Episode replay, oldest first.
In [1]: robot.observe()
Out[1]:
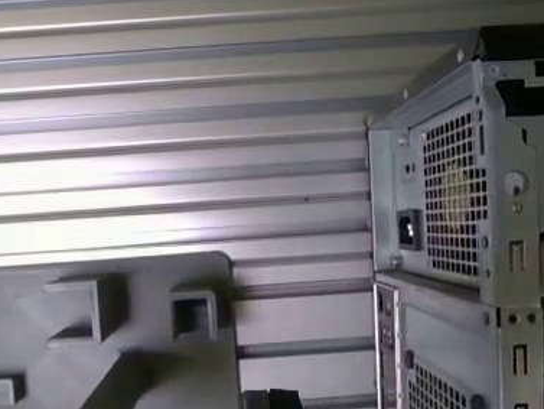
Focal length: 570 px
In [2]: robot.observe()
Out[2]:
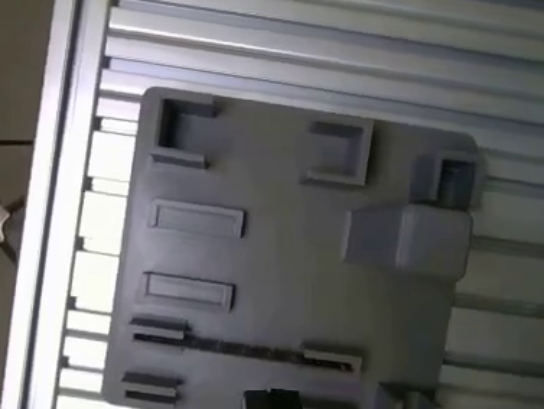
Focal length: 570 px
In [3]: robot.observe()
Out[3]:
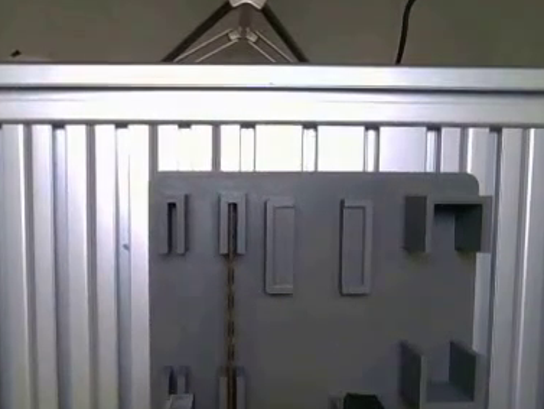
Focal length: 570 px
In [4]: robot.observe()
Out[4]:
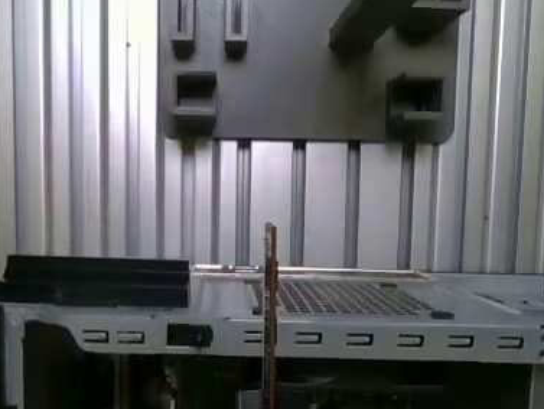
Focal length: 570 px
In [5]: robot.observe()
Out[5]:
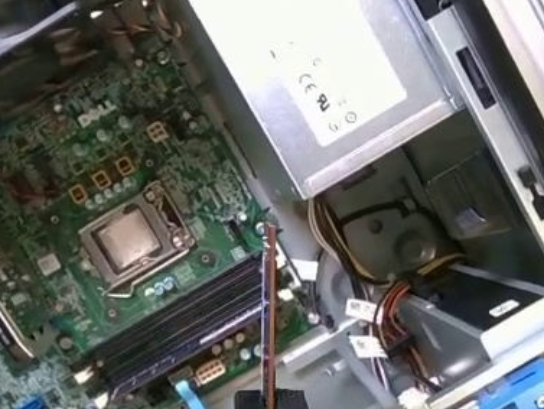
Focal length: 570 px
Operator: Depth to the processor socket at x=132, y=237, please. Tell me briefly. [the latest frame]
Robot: Around 379 millimetres.
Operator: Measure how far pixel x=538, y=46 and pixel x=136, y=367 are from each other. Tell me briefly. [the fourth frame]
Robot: Somewhere around 363 millimetres.
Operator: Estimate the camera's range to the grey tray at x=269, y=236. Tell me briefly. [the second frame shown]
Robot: Maybe 366 millimetres.
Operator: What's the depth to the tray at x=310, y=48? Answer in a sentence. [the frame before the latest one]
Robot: It's roughly 405 millimetres from the lens.
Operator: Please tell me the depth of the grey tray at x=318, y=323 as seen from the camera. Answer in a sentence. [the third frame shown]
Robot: I'd estimate 361 millimetres.
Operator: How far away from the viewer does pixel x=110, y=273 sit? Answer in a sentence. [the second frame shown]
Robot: Its depth is about 365 millimetres.
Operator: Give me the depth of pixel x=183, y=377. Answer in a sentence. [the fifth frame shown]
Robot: That's 379 millimetres.
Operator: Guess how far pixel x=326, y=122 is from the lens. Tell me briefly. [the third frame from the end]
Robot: 370 millimetres.
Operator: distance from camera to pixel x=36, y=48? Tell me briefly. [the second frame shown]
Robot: Close to 1131 millimetres.
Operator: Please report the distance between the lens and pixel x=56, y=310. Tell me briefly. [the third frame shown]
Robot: 356 millimetres or so.
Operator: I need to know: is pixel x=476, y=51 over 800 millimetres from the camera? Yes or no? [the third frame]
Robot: yes
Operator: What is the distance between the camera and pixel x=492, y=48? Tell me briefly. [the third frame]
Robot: 1175 millimetres, roughly.
